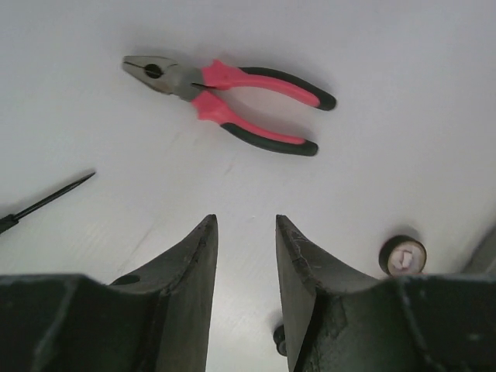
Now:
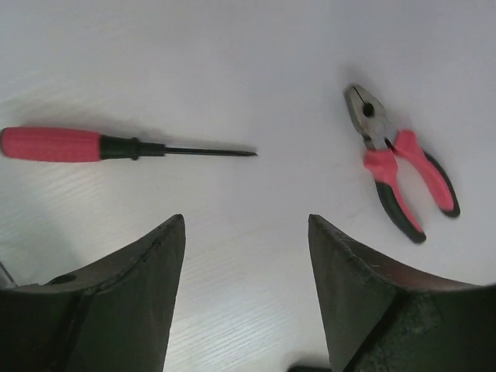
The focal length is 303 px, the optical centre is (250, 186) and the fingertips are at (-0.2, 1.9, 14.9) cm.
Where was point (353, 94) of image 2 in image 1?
[129, 68]
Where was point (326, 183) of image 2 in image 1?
[179, 157]
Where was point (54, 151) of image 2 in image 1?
out of view
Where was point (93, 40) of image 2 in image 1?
out of view
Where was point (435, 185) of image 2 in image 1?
[284, 91]
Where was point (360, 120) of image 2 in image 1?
[154, 84]
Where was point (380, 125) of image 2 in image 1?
[178, 76]
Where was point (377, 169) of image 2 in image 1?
[212, 115]
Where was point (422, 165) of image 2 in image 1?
[252, 82]
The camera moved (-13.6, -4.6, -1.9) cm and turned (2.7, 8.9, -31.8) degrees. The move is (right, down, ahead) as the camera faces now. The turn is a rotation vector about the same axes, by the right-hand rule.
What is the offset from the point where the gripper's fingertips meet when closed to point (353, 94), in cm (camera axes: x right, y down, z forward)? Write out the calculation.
In image 1: (129, 68)
Lens distortion: small
With the camera's turn undone = (129, 68) rotated by (-2.7, -8.9, 31.8) degrees = (159, 17)
Disparity in x = 159 - 353 = -194 px
Pixels from centre = 159 - 250 = -91 px
Depth = (focal length * move right - pixels from centre * move ahead) / disparity = (303 * (-13.6) - (-91) * (-1.9)) / (-194) = (-4120.8 - 172.9) / (-194) = -4293.7 / (-194) = 22.1 cm
Right of the camera = (x - centre x) * depth / focal length = (353 - 250) * 22.1 / 303 = 7.5 cm
Down from the camera = (y - centre y) * depth / focal length = (94 - 186) * 22.1 / 303 = -6.7 cm
Offset = (right, down, depth) - fingertips = (7.5, -6.7, 22.1) - (-0.2, 1.9, 14.9) = (7.7, -8.6, 7.2) cm
Would closing now pinch that exact spot? no
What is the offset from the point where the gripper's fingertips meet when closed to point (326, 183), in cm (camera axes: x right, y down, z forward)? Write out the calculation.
In image 1: (179, 157)
Lens distortion: small
With the camera's turn undone = (179, 157) rotated by (-2.7, -8.9, 31.8) degrees = (154, 122)
Disparity in x = 154 - 326 = -172 px
Pixels from centre = 154 - 250 = -96 px
Depth = (focal length * move right - pixels from centre * move ahead) / disparity = (303 * (-13.6) - (-96) * (-1.9)) / (-172) = (-4120.8 - 182.4) / (-172) = -4303.2 / (-172) = 25.0 cm
Right of the camera = (x - centre x) * depth / focal length = (326 - 250) * 25.0 / 303 = 6.3 cm
Down from the camera = (y - centre y) * depth / focal length = (183 - 186) * 25.0 / 303 = -0.2 cm
Offset = (right, down, depth) - fingertips = (6.3, -0.2, 25.0) - (-0.2, 1.9, 14.9) = (6.5, -2.1, 10.1) cm
Would closing now pinch that exact spot? no
